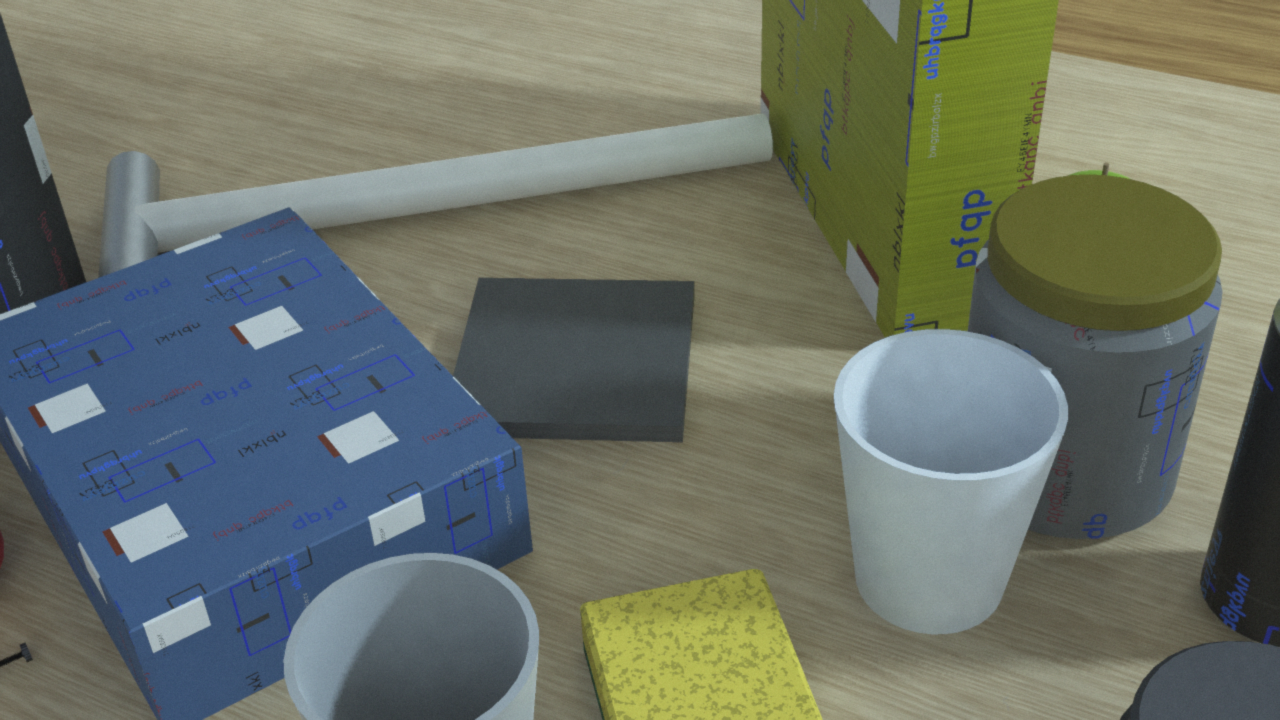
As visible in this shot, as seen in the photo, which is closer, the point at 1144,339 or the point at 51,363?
the point at 1144,339

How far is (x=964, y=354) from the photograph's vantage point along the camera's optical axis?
0.57 metres

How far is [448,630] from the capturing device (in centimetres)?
50.9

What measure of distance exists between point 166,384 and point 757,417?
0.24m

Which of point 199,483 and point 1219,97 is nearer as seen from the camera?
point 199,483

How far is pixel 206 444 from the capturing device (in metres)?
0.59

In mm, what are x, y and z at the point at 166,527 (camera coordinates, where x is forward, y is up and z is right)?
(556, -59, -167)

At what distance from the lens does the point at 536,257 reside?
2.536ft

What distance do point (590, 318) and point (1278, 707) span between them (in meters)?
0.37

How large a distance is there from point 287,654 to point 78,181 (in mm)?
461

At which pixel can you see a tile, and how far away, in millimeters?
(580, 357), 697 millimeters

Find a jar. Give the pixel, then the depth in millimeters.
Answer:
(1105, 335), 548 millimeters

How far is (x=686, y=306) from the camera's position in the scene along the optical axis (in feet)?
2.37

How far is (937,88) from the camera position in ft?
2.05

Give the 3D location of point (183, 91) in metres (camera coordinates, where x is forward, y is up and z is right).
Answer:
(0.914, 0.156, -0.265)

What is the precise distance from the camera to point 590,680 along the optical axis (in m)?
0.57

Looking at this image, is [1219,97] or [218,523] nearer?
[218,523]

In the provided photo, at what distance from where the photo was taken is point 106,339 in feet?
2.10
